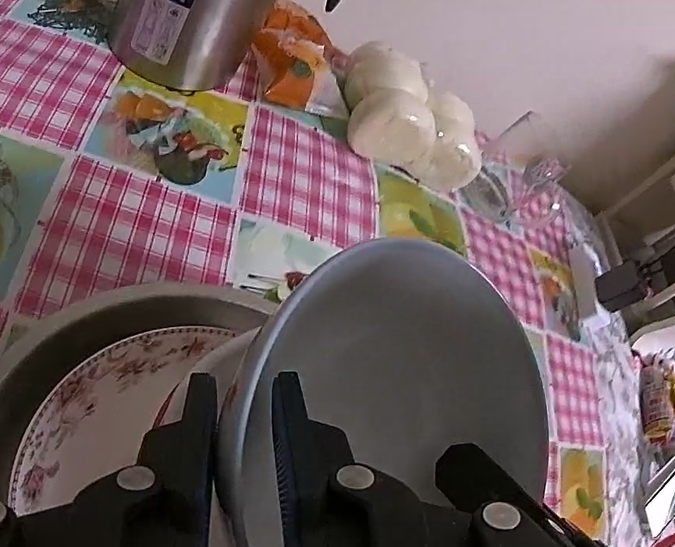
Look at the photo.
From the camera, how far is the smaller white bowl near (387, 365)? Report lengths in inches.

6.1 in

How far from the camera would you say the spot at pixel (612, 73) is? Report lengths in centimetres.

58.7 cm

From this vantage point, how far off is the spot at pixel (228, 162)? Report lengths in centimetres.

35.8 cm

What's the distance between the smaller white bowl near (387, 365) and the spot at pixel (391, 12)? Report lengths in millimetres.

505 mm

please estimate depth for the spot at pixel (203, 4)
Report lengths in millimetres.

300 mm

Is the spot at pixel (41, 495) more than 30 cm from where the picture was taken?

no

